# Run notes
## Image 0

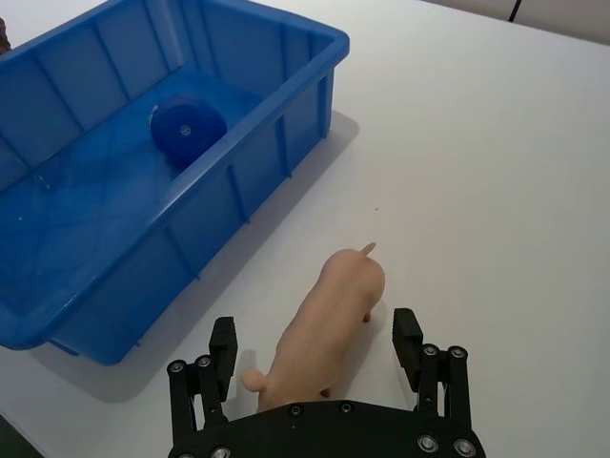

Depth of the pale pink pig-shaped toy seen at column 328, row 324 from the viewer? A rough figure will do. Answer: 6 inches
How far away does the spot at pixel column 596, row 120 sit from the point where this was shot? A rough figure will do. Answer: 12 inches
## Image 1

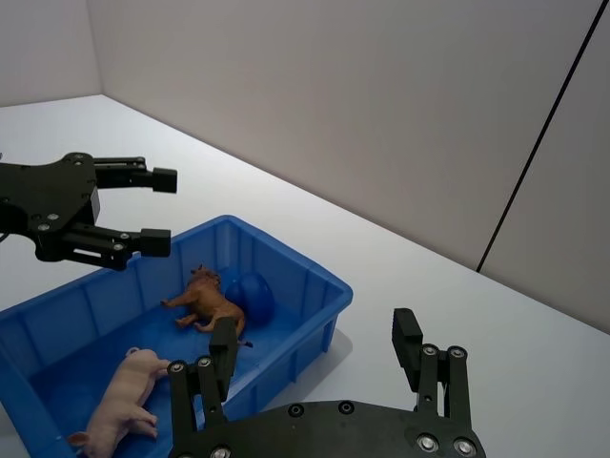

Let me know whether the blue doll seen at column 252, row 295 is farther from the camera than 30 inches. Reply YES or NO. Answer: NO
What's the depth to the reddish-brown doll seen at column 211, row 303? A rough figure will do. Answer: 15 inches
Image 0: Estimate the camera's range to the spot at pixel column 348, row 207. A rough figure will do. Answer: 10 inches
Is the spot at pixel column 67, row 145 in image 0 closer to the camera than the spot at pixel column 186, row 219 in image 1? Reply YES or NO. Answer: YES
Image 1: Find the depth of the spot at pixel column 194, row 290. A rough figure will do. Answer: 15 inches
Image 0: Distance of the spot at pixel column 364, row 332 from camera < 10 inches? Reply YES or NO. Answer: YES
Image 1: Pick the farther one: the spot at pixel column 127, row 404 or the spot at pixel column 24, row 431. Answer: the spot at pixel column 127, row 404
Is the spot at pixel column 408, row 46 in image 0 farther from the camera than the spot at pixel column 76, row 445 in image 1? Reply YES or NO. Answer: YES
